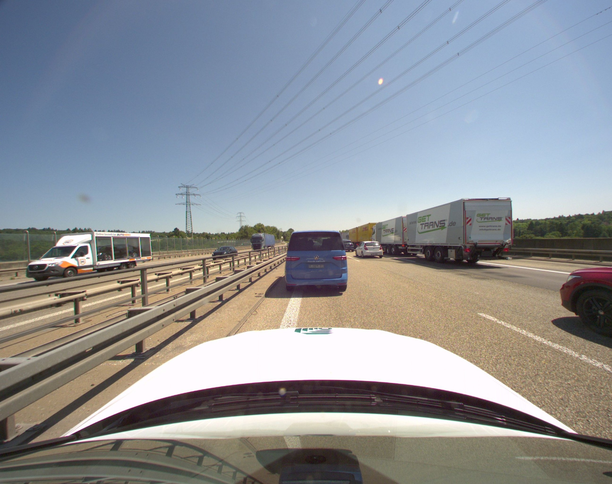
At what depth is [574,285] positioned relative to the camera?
13.0 ft

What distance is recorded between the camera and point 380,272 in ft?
35.5

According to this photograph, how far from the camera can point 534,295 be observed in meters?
6.01

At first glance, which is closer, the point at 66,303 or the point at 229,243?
the point at 66,303

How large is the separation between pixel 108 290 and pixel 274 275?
5.79m

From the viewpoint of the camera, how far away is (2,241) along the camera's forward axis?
17.8 m

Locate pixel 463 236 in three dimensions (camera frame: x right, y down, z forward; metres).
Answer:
(8.09, -0.21, 12.06)

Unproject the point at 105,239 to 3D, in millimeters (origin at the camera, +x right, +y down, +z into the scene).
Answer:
(-15354, -96, 17185)

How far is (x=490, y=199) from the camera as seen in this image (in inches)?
481

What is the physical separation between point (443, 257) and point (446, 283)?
7.37 metres

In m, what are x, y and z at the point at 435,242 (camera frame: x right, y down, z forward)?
(8.22, 0.10, 15.06)

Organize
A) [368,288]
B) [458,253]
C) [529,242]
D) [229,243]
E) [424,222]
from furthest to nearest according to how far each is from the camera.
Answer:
[229,243], [529,242], [424,222], [458,253], [368,288]

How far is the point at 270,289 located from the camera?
7.27m

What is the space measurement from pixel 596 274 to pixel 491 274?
22.6 ft

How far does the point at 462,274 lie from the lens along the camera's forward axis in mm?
9864

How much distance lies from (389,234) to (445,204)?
1028 centimetres

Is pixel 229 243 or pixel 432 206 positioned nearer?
pixel 432 206

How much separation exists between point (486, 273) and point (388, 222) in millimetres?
14846

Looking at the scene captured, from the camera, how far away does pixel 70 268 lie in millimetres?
15094

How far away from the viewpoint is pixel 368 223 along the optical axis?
3311 cm

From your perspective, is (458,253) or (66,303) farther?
(458,253)

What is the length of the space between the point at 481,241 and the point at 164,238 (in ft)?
135

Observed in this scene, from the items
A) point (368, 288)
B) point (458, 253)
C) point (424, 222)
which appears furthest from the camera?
point (424, 222)
